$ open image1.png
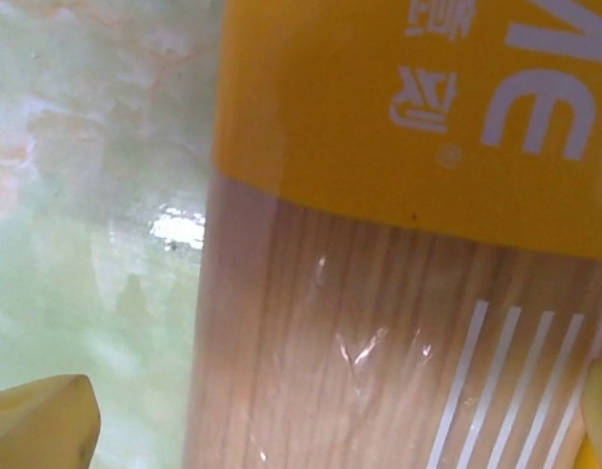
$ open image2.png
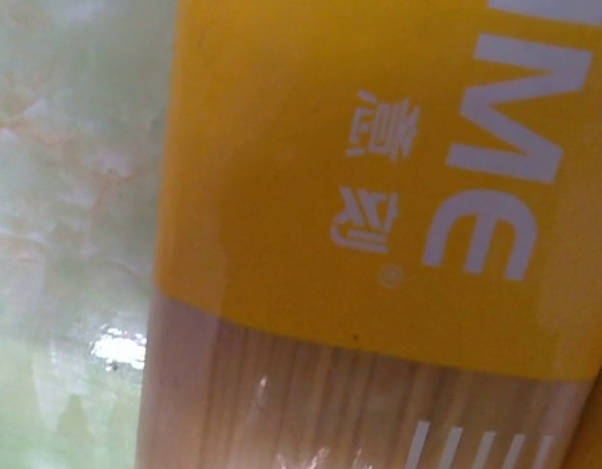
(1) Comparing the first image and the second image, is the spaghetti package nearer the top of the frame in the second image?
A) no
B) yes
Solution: A
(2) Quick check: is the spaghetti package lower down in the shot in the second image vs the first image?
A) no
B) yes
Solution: B
